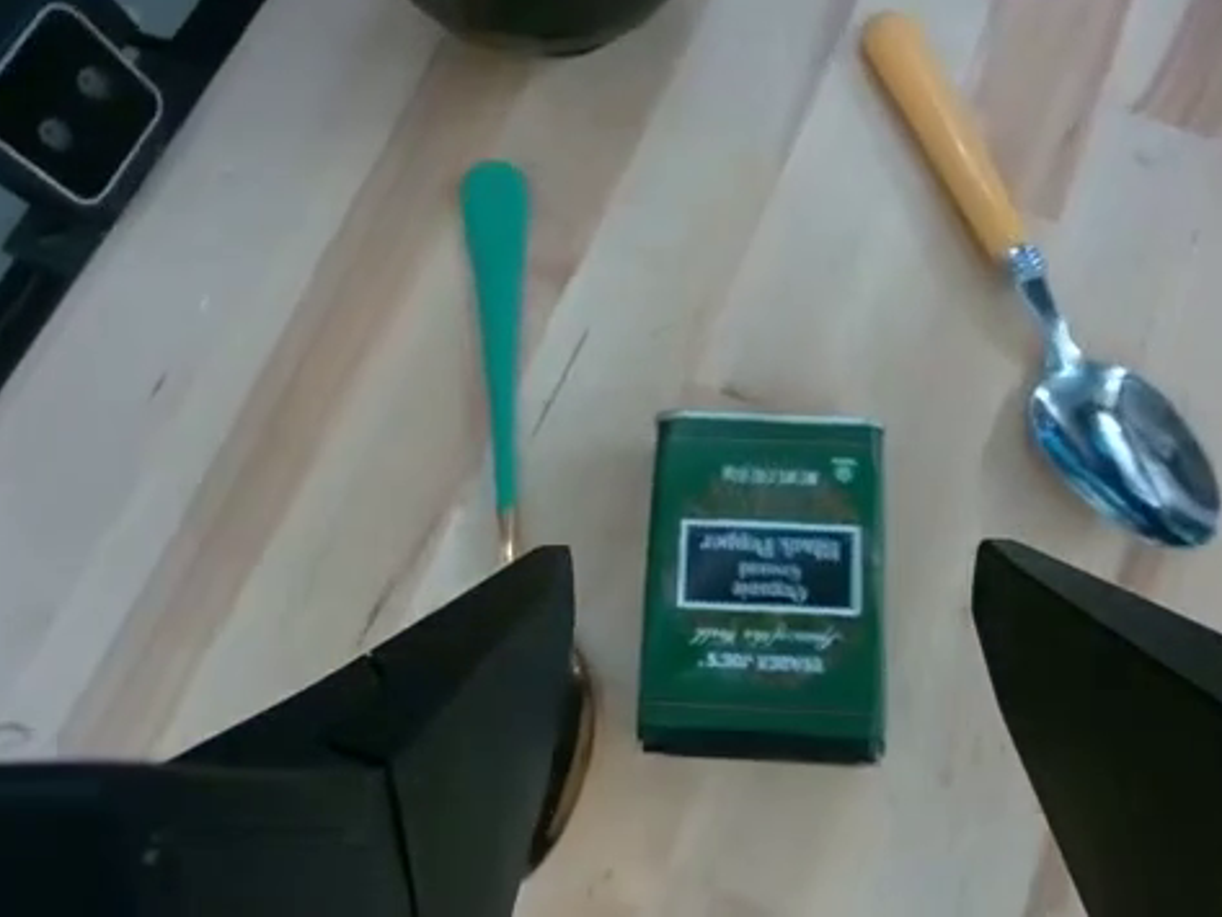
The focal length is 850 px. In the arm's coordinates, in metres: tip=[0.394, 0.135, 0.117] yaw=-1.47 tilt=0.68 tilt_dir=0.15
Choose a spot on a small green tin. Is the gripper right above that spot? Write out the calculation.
Small green tin: at (768, 587)
Where the gripper would land: (776, 653)
Gap right in the image ≈ -0.002 m
Gap up in the image ≈ 0.014 m
Image right, in the arm's axes = (cos(yaw), sin(yaw)) = (cos(-1.47), sin(-1.47)) = (0.101, -0.995)
Image up, in the arm's axes = (-sin(yaw), cos(yaw)) = (0.995, 0.101)
Move = gap right × image right + gap up × image up = -0.002 × (0.101, -0.995) + 0.014 × (0.995, 0.101) = (0.014, 0.003) m
New position = tip + move = (0.394, 0.135) + (0.014, 0.003) = (0.408, 0.138) m
Distance to move = √(0.014² + 0.003²) = 0.014 m
Lined up (within 0.02 m)? 0.014 < 0.02, so yes
